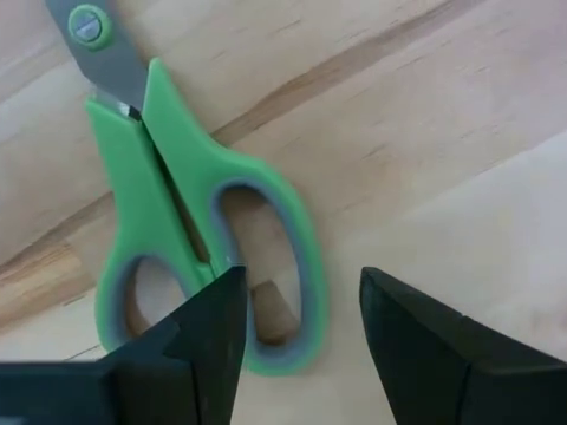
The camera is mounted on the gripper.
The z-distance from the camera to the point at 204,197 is 11.0 cm.
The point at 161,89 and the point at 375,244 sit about 8.0 cm from each other.
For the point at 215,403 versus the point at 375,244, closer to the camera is the point at 215,403.
